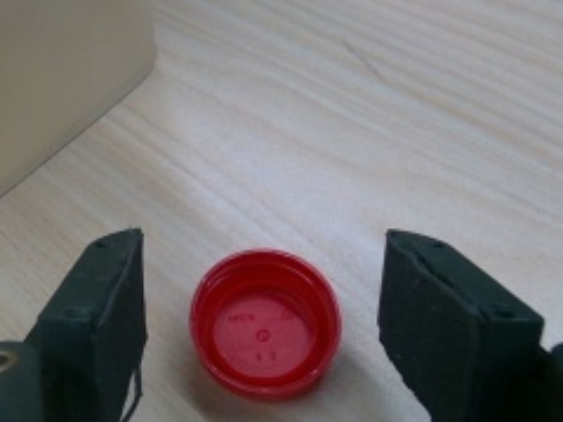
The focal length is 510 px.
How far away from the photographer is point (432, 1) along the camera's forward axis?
0.650ft

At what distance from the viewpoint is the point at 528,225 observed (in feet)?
0.469

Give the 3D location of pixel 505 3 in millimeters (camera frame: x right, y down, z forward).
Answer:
(80, -75, 199)

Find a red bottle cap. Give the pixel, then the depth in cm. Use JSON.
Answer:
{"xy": [265, 324], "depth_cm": 12.0}

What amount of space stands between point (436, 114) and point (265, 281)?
8.1 cm

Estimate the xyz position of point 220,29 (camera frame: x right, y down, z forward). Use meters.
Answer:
(-0.022, -0.065, 0.185)

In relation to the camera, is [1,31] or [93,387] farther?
[1,31]

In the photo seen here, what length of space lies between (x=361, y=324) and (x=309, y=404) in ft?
0.076

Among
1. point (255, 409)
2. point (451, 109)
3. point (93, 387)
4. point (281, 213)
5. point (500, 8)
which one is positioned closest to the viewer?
point (93, 387)

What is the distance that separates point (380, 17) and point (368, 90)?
0.127 ft

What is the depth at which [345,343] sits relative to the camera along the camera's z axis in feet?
0.395

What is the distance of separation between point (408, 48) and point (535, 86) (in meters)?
0.041

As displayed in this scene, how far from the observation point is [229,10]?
192 millimetres

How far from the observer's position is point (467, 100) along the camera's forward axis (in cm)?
16.9

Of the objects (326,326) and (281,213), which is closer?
(326,326)

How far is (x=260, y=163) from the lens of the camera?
15.0 centimetres

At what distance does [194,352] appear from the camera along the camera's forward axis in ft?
0.383

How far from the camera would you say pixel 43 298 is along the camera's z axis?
0.399 feet
